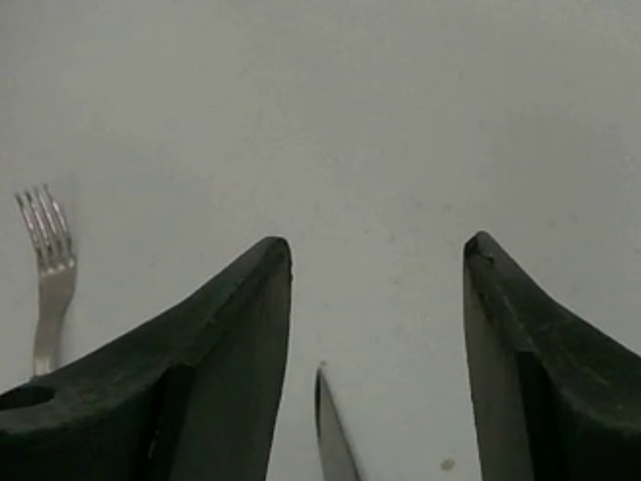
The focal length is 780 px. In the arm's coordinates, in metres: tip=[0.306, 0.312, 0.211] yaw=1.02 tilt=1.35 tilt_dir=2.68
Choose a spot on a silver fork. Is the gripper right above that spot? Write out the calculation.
Silver fork: at (43, 216)
Spot straight below the gripper: (551, 394)
Gap right in the image: about -0.268 m
Gap up in the image: about 0.109 m
Image right, in the arm's axes = (cos(yaw), sin(yaw)) = (cos(1.02), sin(1.02)) = (0.523, 0.852)
Image up, in the arm's axes = (-sin(yaw), cos(yaw)) = (-0.852, 0.523)
Move = gap right * image right + gap up * image up = -0.268 * (0.523, 0.852) + 0.109 * (-0.852, 0.523) = (-0.233, -0.171) m
Target = tip + move = (0.306, 0.312) + (-0.233, -0.171) = (0.073, 0.141) m
Length of the move = sqrt((-0.233)^2 + (-0.171)^2) = 0.289 m
Lined up (within 0.02 m)? 0.289 >= 0.02, so no
